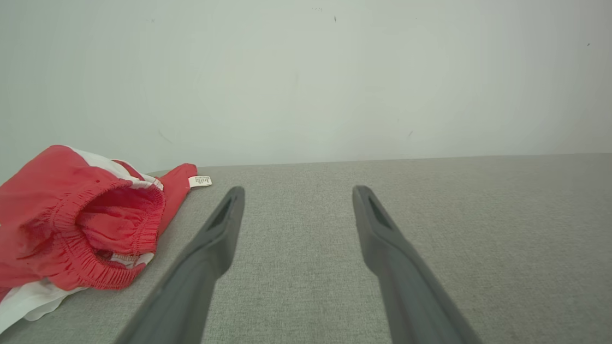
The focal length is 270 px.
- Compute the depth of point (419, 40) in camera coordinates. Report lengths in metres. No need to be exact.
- roughly 0.58 metres
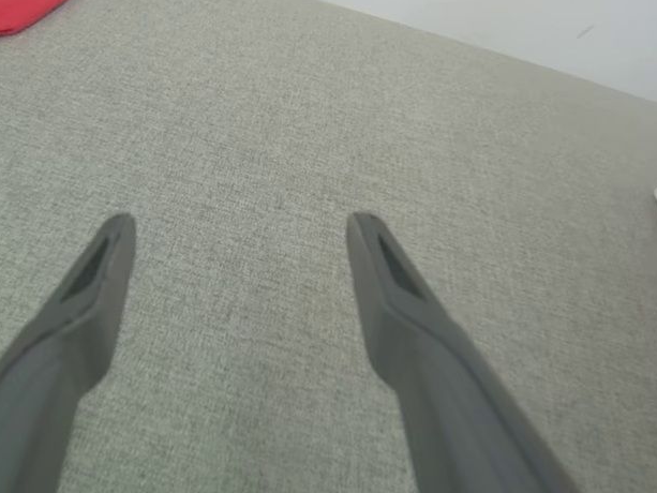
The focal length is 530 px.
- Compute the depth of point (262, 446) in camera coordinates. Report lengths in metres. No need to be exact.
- roughly 0.16 metres
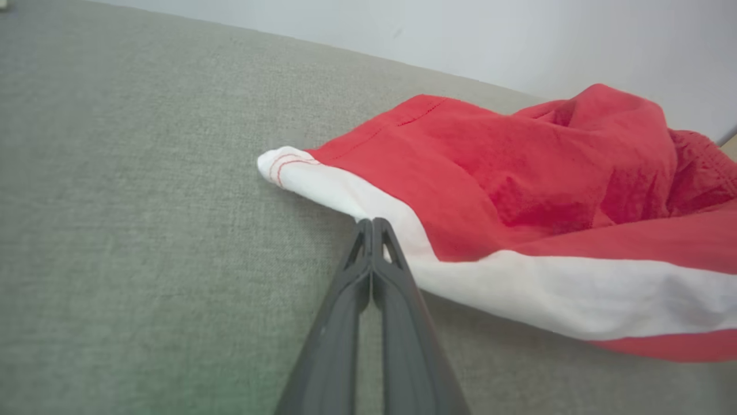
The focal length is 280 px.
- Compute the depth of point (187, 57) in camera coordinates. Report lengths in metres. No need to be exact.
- roughly 0.21 metres
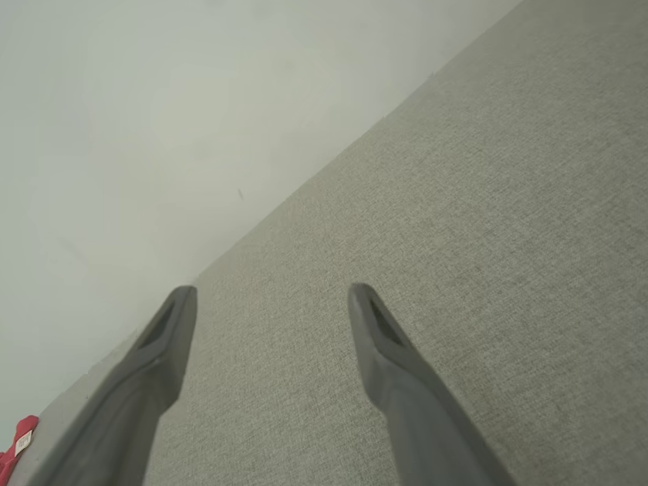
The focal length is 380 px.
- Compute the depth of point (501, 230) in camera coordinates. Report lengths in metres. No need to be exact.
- roughly 0.21 metres
